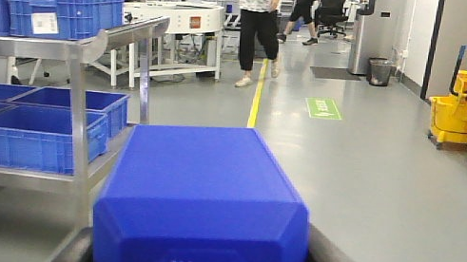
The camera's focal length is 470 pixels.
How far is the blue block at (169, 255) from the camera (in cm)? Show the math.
Real size: about 4.5 cm
Endpoints: (93, 255), (305, 255)
Size in pixels = 305 - 93 = 212 px
Depth = focal length * real size / size in pixels = 470 * 4.5 / 212 = 10.0 cm
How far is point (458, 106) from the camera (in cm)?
323.2
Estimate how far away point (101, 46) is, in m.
1.511
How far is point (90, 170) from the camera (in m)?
1.742
